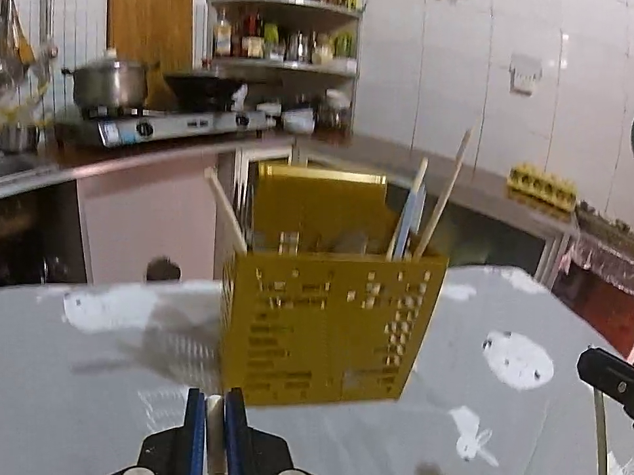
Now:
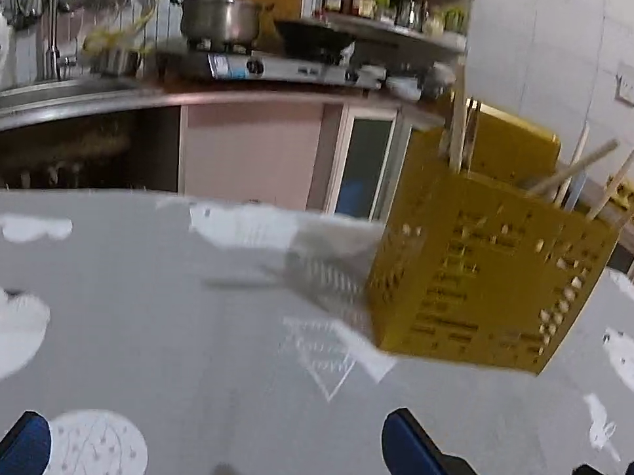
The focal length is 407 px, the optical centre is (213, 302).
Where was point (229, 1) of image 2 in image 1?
[116, 67]
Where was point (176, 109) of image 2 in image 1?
[72, 184]
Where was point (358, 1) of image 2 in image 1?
[247, 42]
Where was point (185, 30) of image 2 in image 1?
[78, 100]
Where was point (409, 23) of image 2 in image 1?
[298, 56]
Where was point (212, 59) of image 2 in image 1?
[103, 128]
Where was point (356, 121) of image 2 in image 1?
[251, 164]
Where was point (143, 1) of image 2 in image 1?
[38, 73]
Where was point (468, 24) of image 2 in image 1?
[357, 46]
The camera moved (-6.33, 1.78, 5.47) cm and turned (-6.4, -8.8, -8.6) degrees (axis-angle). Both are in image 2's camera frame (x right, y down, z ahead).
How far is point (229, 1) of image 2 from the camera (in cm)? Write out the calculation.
In image 1: (116, 67)
Lens distortion: too large to triangulate
Estimated depth: about 93.6 cm
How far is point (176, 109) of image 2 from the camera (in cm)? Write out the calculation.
In image 1: (72, 184)
Lens distortion: too large to triangulate
Estimated depth: about 91.1 cm
